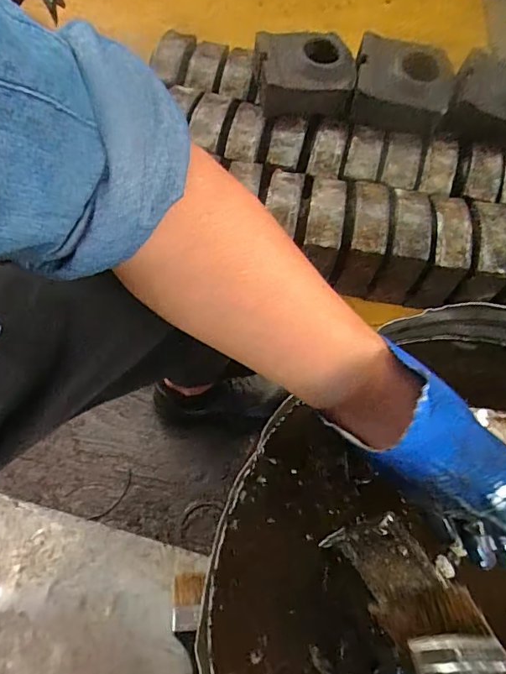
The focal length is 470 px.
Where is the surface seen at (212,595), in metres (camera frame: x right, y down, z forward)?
(-0.038, 0.245, 0.446)

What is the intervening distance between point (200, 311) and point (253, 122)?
0.754 metres

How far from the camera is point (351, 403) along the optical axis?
0.997 feet

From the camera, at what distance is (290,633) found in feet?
1.425

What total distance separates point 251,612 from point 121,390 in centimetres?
24.1

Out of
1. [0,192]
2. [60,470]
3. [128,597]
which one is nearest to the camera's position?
[0,192]

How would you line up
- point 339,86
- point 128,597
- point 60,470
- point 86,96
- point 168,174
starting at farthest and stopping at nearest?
point 339,86, point 60,470, point 128,597, point 168,174, point 86,96

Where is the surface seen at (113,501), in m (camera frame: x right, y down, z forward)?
(-0.225, 0.266, 0.763)

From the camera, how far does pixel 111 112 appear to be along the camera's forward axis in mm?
223

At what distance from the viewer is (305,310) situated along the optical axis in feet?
0.938

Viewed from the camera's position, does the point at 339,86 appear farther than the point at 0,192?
Yes

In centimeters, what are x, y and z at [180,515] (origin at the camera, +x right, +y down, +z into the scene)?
(-11.6, 28.8, 75.7)

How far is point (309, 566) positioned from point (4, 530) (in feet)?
1.736

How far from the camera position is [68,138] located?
207mm

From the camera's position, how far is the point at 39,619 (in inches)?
27.14

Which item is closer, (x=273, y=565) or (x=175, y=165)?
(x=175, y=165)

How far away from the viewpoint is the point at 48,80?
0.193 meters

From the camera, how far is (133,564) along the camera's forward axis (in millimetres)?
720

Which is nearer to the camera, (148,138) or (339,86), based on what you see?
(148,138)

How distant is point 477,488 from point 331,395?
0.349ft

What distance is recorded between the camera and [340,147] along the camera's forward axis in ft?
2.957

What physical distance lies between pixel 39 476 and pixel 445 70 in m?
1.033

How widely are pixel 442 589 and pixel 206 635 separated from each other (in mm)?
217
